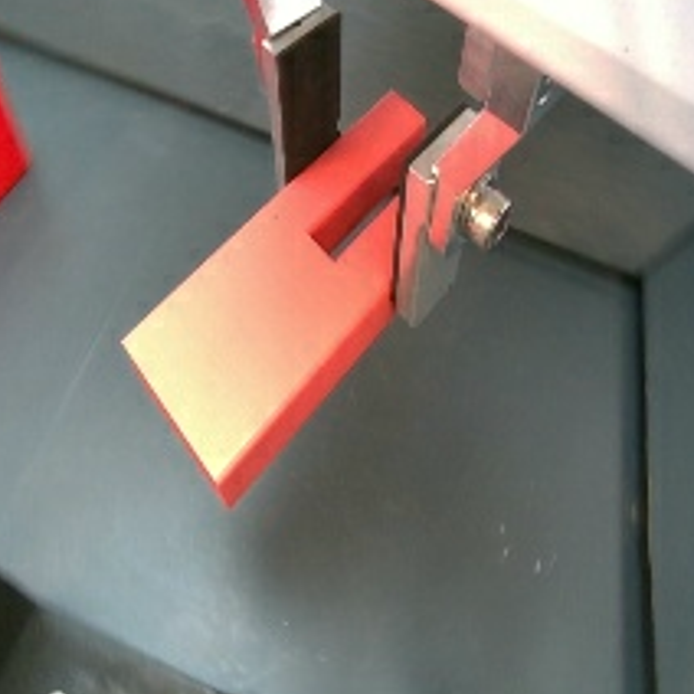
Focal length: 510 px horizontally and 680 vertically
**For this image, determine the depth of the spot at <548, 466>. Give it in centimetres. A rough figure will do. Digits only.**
23

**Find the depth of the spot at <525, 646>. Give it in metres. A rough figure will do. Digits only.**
0.20

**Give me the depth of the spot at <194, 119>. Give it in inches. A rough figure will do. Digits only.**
12

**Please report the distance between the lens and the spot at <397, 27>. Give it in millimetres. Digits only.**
269

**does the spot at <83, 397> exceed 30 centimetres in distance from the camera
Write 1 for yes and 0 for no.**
0

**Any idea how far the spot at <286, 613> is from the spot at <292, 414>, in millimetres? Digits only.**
98

